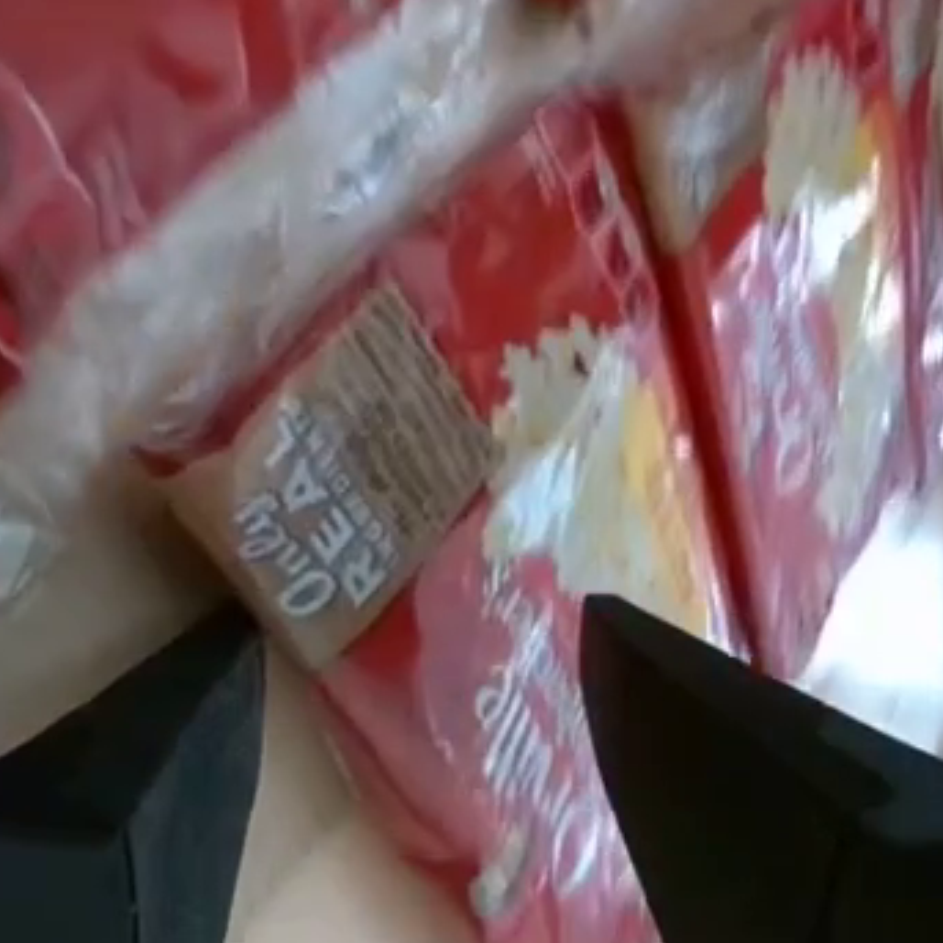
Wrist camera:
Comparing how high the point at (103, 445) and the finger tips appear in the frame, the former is higher.
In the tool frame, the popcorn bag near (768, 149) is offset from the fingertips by 7.5 centimetres to the right, 5.4 centimetres up and 9.8 centimetres forward.
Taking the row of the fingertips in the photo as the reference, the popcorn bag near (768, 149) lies above it.
